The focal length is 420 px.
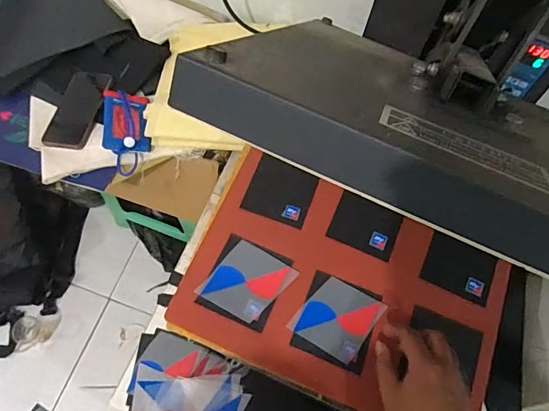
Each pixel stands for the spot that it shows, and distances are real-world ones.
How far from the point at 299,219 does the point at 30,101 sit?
576mm

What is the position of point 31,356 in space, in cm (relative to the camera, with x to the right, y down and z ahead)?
(-68.6, 42.8, 119.2)

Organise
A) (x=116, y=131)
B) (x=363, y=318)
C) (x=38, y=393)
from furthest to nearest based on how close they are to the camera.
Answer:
(x=38, y=393)
(x=116, y=131)
(x=363, y=318)

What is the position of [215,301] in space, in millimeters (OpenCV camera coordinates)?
(-73, 119, 519)

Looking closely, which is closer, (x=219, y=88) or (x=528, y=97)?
(x=219, y=88)

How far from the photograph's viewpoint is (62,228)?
1295mm

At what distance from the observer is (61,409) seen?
115.2 centimetres

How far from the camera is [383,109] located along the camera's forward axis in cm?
29.8

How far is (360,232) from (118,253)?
37.40 inches

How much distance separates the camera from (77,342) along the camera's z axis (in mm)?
1212

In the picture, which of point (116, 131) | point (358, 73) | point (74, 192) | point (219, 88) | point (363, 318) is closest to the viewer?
point (219, 88)

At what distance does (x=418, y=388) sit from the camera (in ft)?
1.350

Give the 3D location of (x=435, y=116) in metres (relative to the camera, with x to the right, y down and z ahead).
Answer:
(0.123, -0.068, 0.321)

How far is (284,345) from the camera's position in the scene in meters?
0.505

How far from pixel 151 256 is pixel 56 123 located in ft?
2.051

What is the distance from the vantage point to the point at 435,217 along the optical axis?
25.5 centimetres

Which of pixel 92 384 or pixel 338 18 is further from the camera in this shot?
pixel 92 384

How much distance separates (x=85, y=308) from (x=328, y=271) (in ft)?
3.175

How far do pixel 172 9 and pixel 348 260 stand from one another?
24.64 inches

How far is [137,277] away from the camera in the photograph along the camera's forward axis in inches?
50.67

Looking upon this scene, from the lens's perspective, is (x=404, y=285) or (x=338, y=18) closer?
(x=404, y=285)

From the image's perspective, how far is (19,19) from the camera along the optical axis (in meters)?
0.871

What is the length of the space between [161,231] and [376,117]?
3.586ft
